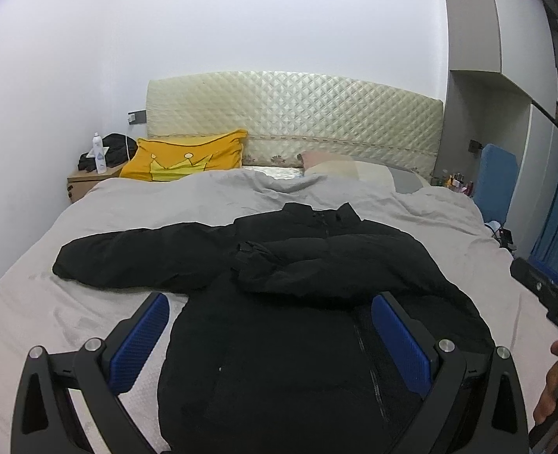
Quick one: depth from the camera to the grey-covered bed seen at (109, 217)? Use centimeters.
67.2 centimeters.
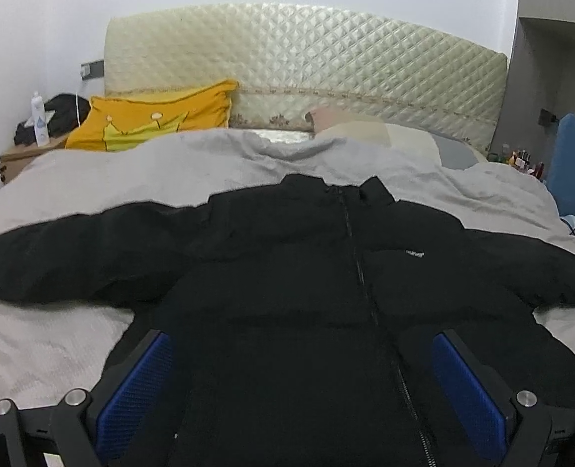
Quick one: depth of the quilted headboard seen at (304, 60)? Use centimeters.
99.9 centimeters.
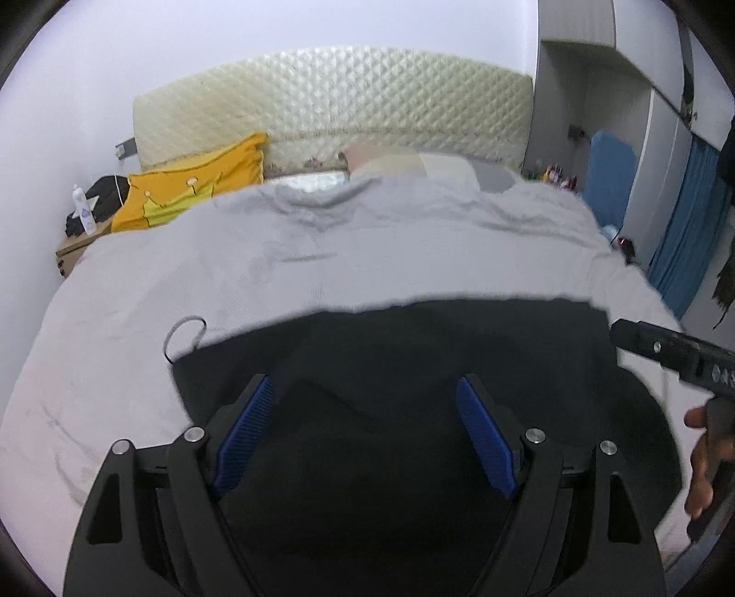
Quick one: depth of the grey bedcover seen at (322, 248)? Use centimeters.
54.4 centimeters.
